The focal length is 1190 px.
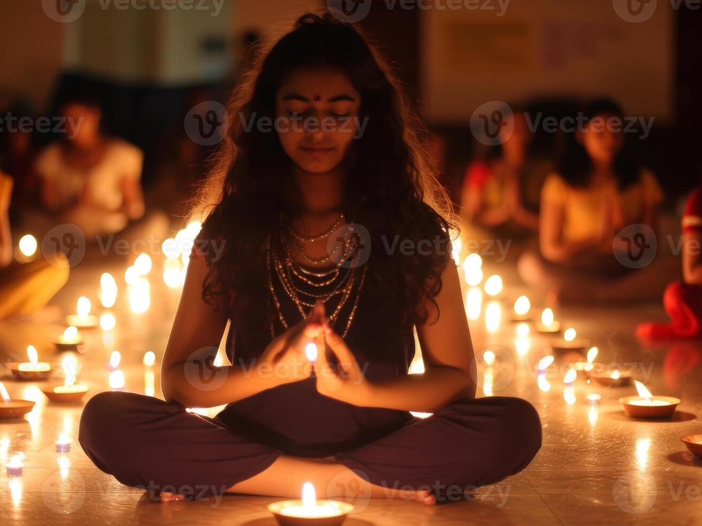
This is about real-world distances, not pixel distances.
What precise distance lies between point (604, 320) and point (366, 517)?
352cm

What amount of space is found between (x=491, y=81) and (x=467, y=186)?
321cm

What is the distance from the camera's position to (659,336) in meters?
5.10

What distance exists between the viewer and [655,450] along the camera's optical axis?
10.3ft

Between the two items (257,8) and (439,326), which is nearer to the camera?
(439,326)

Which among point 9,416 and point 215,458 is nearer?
point 215,458

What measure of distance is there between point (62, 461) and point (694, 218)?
321cm

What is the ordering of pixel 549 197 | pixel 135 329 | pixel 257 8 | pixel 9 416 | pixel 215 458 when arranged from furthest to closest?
pixel 257 8, pixel 549 197, pixel 135 329, pixel 9 416, pixel 215 458

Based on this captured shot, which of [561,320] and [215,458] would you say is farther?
[561,320]

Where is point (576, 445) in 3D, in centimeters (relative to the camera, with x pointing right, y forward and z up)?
(60, 320, -49)

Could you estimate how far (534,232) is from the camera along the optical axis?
8.63 metres

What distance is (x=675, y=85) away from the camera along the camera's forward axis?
40.2 ft

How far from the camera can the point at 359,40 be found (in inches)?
106

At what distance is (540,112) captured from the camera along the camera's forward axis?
11.6 metres

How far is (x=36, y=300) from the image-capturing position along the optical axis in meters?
5.74

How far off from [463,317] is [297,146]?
0.53m

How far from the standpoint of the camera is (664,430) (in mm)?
3369

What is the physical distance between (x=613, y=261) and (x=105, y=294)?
2763mm

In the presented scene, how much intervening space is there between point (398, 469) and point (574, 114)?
9.04m

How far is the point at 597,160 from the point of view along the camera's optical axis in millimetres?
6579

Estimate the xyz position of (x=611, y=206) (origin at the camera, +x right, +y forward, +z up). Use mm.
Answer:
(1447, 6675, 312)

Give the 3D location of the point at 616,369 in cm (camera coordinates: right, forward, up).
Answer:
(96, 435, -38)

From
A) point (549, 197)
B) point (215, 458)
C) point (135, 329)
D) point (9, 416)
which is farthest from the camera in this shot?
point (549, 197)
